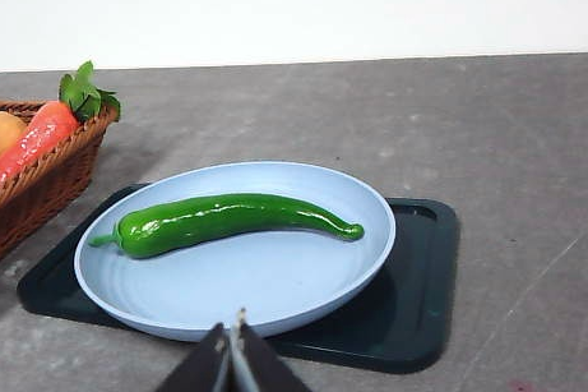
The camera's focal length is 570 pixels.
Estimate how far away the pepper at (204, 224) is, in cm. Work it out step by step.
Actual span ≈ 14.4 cm
Opposite edges: (113, 232), (333, 213)
Span in pixels = sqrt((333 - 113)^2 + (232 - 213)^2) = 221 px
Depth = focal length * actual span / span in pixels = 570 * 14.4 / 221 = 37.1 cm
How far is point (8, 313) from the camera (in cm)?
36.2
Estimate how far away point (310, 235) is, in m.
0.38
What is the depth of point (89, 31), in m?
0.81
